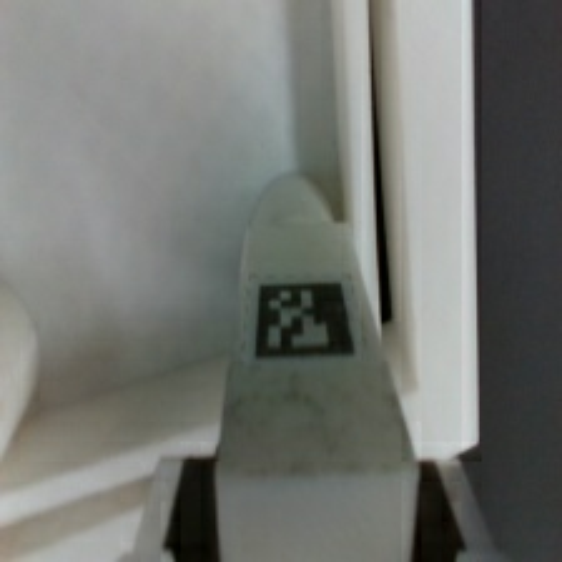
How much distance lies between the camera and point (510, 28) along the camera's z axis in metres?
0.135

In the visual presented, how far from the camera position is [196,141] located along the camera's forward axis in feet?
0.452

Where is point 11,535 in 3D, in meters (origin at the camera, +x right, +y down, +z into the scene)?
(-0.100, 0.053, 0.144)

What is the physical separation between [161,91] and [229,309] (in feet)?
0.165

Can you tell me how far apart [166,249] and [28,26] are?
0.058 meters

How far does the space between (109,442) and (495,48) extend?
6.16 inches

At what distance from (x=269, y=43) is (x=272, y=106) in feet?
0.038

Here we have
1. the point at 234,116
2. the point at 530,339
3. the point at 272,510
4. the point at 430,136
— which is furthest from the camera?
the point at 530,339

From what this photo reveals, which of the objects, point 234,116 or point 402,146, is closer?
point 402,146

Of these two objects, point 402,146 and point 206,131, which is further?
point 206,131

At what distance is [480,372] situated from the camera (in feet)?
0.544

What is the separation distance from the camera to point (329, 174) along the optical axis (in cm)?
14.2

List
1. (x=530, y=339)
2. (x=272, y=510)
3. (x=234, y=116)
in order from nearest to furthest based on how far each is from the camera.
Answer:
(x=272, y=510) → (x=234, y=116) → (x=530, y=339)

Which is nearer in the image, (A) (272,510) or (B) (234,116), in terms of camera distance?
(A) (272,510)

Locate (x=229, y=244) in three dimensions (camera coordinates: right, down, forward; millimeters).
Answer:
(-21, -7, 147)

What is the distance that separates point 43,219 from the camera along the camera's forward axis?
0.141m

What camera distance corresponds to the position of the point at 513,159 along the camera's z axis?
146 millimetres

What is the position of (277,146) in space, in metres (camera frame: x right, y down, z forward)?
(-0.003, -0.026, 0.139)

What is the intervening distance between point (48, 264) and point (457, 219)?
0.462 ft

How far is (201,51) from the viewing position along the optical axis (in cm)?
13.1

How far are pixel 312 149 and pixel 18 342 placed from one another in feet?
0.369

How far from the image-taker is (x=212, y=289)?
0.150 metres

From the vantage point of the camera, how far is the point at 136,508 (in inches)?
5.57
